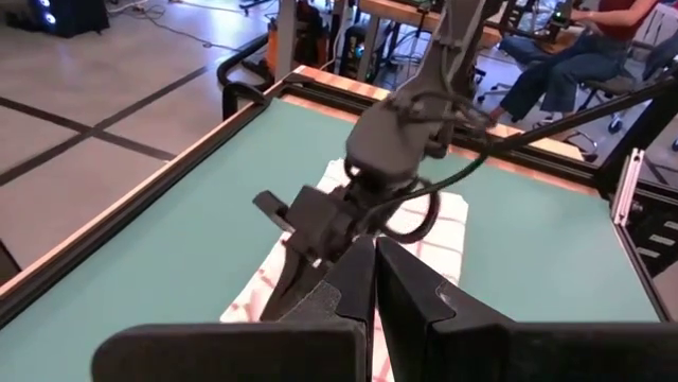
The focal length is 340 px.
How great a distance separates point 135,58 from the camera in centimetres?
265.9

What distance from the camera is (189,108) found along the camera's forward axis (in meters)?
2.237

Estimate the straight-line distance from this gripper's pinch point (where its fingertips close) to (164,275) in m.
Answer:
0.374

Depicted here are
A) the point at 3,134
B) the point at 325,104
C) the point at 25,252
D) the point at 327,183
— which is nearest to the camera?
the point at 327,183

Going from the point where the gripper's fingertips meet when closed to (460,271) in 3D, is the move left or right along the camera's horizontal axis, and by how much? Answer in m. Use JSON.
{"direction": "right", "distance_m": 0.161}

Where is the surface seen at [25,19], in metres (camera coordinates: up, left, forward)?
(1.389, 2.506, 2.702)

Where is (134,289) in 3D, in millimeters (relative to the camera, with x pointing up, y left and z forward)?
(-105, 233, 381)

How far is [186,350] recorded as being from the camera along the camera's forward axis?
36 millimetres

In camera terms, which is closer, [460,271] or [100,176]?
[460,271]

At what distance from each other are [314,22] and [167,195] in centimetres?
241.4

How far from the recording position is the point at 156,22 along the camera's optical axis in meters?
3.345

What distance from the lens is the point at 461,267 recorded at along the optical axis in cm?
49.8

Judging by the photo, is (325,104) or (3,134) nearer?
(325,104)

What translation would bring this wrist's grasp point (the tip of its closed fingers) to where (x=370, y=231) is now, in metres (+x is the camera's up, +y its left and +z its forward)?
(-0.017, -0.018, 0.226)

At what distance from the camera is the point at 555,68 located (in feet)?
7.777

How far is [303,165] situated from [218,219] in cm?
19.1

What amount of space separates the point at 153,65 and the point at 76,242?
2.730 meters

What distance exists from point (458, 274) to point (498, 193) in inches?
10.28

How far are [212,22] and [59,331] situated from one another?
392.7 centimetres

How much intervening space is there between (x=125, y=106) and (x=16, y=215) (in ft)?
3.167

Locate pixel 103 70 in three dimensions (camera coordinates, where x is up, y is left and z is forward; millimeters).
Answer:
(892, 1713, 2435)

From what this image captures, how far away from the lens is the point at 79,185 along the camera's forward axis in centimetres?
158.4

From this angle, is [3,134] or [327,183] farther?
[3,134]

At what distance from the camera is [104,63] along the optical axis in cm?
252.5

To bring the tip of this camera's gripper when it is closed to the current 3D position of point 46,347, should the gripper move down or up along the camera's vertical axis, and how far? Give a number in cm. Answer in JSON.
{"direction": "down", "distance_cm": 12.5}

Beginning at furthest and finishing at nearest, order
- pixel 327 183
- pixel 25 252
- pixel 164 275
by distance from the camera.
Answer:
pixel 25 252
pixel 327 183
pixel 164 275

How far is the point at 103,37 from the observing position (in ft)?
9.453
